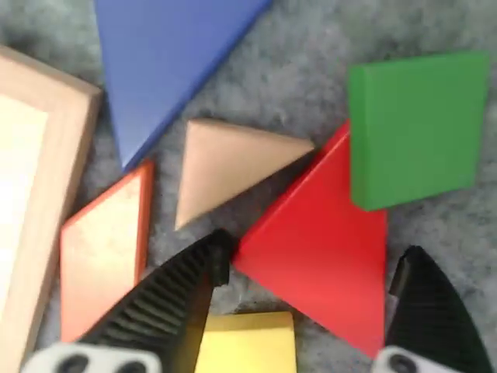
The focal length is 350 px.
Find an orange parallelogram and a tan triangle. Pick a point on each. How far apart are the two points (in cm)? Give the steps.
Orange parallelogram: pixel (105, 249), depth ≈ 11.3 cm
Tan triangle: pixel (225, 163), depth ≈ 9.4 cm
Difference in the image plane ≈ 4.7 cm
Depth difference = 11.3 - 9.4 = 1.9 cm
Straight-line distance = √(difference in the image plane² + depth difference²) = √(4.7² + 1.9²) = 5.1 cm
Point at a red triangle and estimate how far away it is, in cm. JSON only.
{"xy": [318, 242], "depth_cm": 10.4}
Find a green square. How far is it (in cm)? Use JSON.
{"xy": [415, 129], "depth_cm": 8.7}
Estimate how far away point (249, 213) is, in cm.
11.1
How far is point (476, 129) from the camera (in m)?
0.09
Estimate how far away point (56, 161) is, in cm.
9.6
